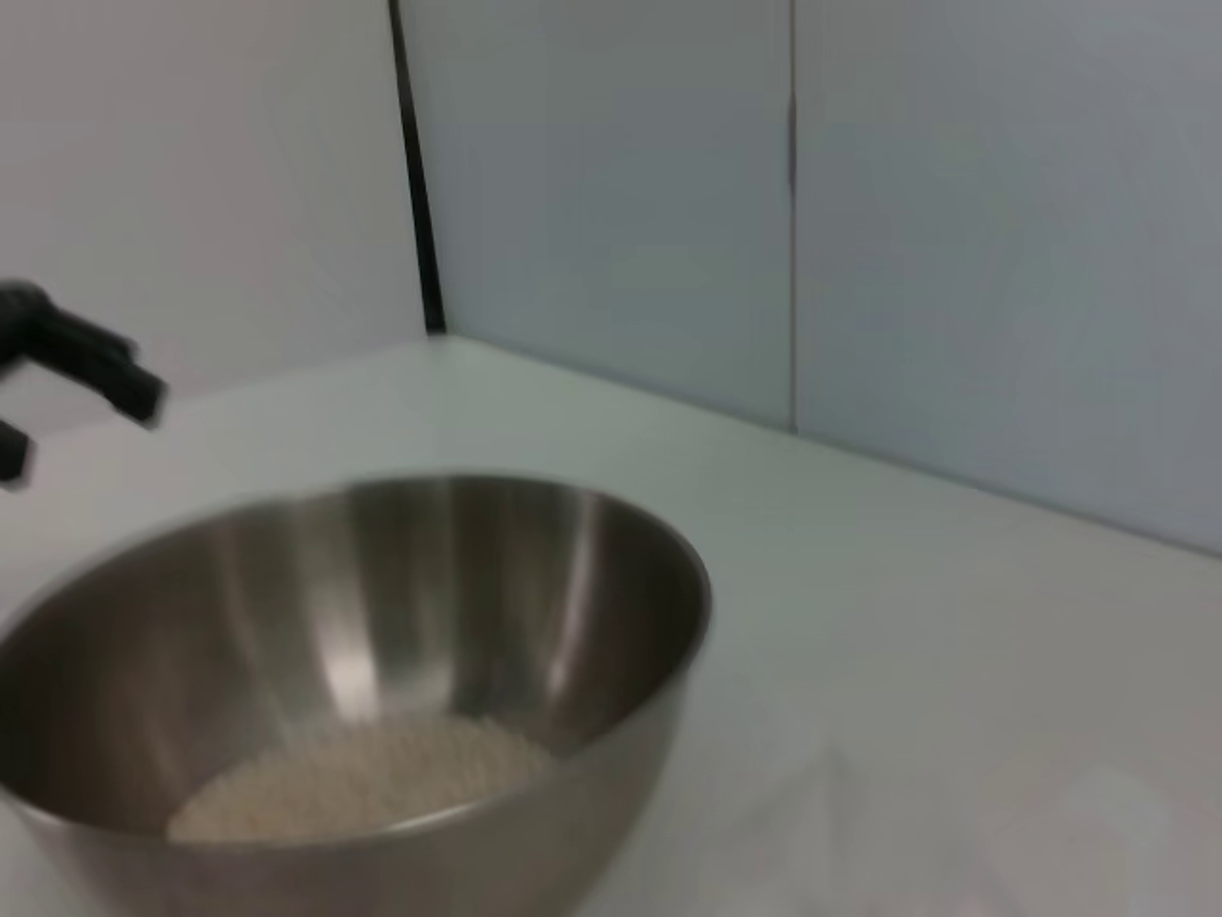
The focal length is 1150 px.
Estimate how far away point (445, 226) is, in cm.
94.6
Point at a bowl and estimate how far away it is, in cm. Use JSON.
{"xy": [384, 575], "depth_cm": 46.0}
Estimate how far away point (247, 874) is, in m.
0.27
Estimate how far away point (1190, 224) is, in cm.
51.1
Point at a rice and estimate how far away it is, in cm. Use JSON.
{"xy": [365, 774], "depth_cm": 42.5}
